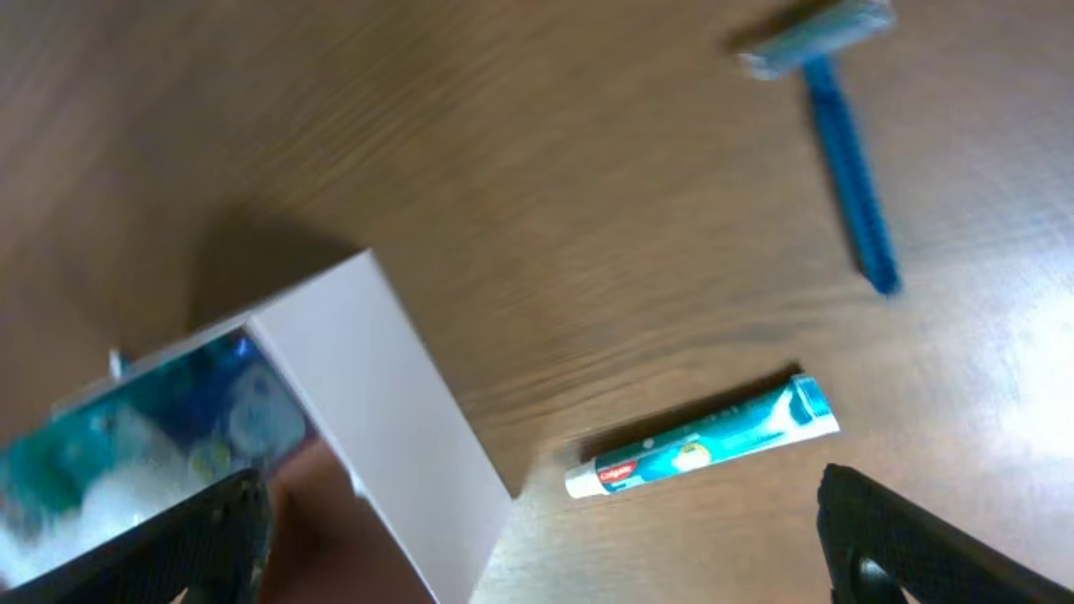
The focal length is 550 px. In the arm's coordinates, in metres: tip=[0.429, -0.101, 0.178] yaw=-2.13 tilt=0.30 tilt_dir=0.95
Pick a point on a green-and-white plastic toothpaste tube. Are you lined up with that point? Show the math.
Green-and-white plastic toothpaste tube: pixel (781, 418)
Where the gripper would land: (648, 225)
Gap right in the image ≈ 0.073 m
Gap up in the image ≈ -0.088 m
Image right, in the arm's axes = (cos(yaw), sin(yaw)) = (cos(-2.13), sin(-2.13)) = (-0.531, -0.848)
Image up, in the arm's axes = (-sin(yaw), cos(yaw)) = (0.848, -0.531)
Move = gap right · image right + gap up · image up = 0.073 · (-0.531, -0.848) + (-0.088) · (0.848, -0.531) = (-0.113, -0.015) m
Goal = tip + move = (0.429, -0.101) + (-0.113, -0.015) = (0.316, -0.116) m
Distance to move = √((-0.113)² + (-0.015)²) = 0.114 m
Lined up (within 0.02 m)? 0.114 ≥ 0.02, so no
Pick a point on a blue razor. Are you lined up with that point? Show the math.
Blue razor: pixel (841, 26)
Where the gripper would land: (648, 225)
Gap right in the image ≈ 0.063 m
Gap up in the image ≈ 0.084 m
Image right, in the arm's axes = (cos(yaw), sin(yaw)) = (cos(-2.13), sin(-2.13)) = (-0.531, -0.848)
Image up, in the arm's axes = (-sin(yaw), cos(yaw)) = (0.848, -0.531)
Move = gap right · image right + gap up · image up = 0.063 · (-0.531, -0.848) + 0.084 · (0.848, -0.531) = (0.038, -0.098) m
Goal = tip + move = (0.429, -0.101) + (0.038, -0.098) = (0.467, -0.199) m
Distance to move = √(0.038² + (-0.098)²) = 0.105 m
Lined up (within 0.02 m)? 0.105 ≥ 0.02, so no
